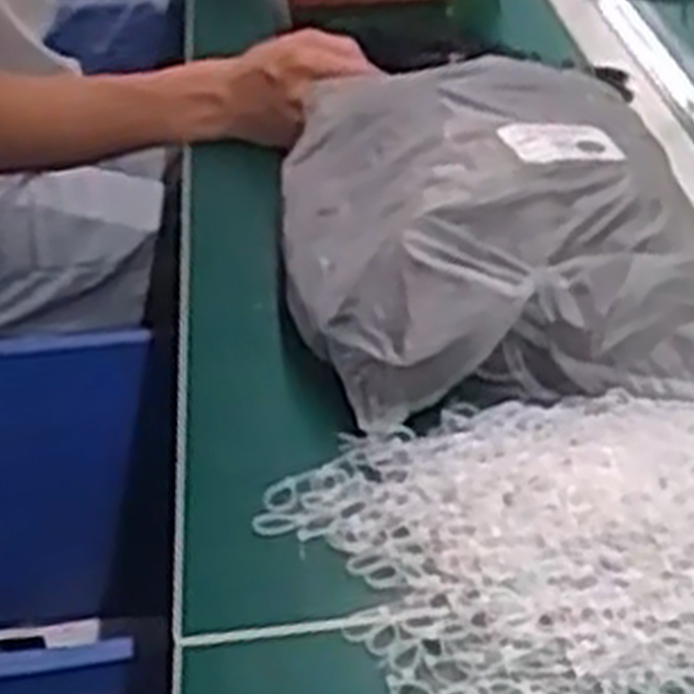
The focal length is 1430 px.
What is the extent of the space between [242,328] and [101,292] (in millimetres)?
555

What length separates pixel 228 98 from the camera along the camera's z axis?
117.4cm

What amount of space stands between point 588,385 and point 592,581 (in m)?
0.18

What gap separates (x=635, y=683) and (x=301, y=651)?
15.3 centimetres

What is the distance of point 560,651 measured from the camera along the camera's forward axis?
62.0cm

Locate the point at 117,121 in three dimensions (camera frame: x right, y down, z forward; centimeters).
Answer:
(-17.9, -17.5, 118.9)

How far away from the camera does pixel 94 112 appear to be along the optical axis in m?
1.18

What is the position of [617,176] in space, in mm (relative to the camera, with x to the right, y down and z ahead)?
(167, -105, 888)

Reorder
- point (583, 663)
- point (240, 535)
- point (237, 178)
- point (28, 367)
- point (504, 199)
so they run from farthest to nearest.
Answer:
1. point (28, 367)
2. point (237, 178)
3. point (504, 199)
4. point (240, 535)
5. point (583, 663)

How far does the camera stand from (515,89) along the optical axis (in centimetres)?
97.5

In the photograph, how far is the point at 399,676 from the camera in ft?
2.03

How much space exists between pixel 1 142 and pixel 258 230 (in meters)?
0.32

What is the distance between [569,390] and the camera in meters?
0.81

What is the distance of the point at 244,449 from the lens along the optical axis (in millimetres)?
806

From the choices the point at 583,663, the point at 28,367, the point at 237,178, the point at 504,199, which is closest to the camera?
the point at 583,663

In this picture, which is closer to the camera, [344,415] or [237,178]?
[344,415]

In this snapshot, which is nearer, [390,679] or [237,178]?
[390,679]

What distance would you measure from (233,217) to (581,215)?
0.951 ft

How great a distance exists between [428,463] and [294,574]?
100mm

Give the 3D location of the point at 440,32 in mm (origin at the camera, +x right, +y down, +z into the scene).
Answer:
(91, -296, 1403)

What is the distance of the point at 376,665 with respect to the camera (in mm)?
631

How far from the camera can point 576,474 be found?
71.0 cm

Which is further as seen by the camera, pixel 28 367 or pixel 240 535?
pixel 28 367
